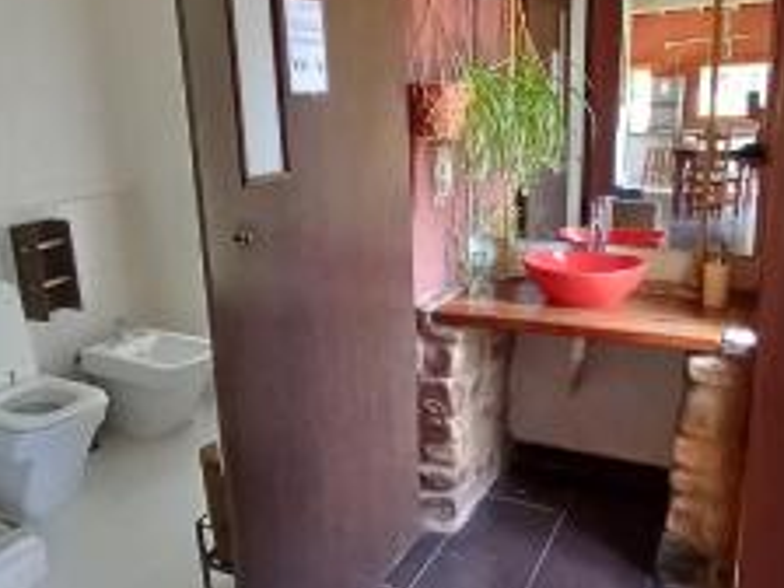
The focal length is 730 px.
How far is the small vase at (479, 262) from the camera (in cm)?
246.7
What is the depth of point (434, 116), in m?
2.039
